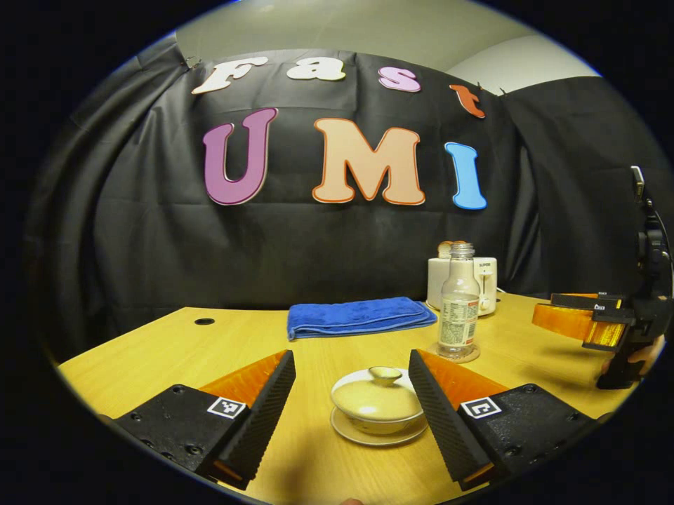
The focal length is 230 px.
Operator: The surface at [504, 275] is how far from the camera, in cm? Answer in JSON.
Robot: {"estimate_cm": 66.7}
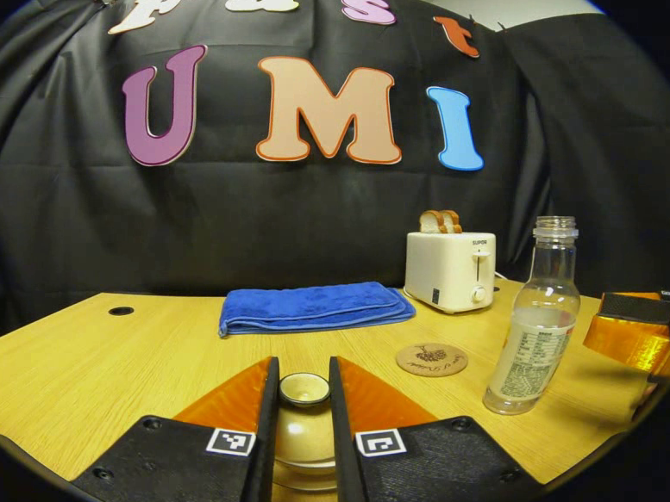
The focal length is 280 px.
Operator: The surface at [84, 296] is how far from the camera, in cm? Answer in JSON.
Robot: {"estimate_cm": 49.9}
